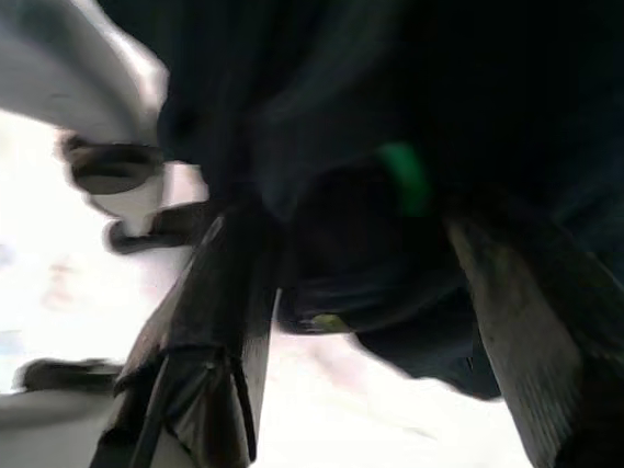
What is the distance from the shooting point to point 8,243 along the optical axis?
67.3cm

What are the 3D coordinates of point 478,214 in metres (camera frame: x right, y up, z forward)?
(0.032, 0.004, 0.085)

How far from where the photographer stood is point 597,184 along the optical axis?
0.276 ft

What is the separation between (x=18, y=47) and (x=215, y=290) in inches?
9.69

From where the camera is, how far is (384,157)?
0.087 metres

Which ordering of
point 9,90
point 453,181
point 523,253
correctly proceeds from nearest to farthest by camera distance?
point 523,253
point 453,181
point 9,90

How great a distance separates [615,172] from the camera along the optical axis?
83 mm

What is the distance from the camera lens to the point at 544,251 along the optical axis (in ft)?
0.227

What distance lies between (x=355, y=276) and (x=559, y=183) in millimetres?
47

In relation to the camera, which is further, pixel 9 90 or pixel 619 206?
pixel 9 90

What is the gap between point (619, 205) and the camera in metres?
0.087

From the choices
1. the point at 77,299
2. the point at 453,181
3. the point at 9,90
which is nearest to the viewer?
the point at 453,181

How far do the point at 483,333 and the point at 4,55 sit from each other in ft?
0.885

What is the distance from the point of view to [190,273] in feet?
0.221

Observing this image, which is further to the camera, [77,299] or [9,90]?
[77,299]

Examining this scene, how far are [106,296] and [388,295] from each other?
2.196 feet

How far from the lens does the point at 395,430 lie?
0.686 metres

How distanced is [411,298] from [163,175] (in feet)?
1.213

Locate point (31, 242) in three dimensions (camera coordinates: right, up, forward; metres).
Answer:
(-0.446, -0.014, 0.678)

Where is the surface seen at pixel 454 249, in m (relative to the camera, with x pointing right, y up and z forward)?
(0.031, -0.003, 0.097)

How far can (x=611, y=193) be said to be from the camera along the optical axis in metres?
0.085

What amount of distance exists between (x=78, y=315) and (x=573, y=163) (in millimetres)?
729

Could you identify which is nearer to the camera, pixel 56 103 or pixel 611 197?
pixel 611 197
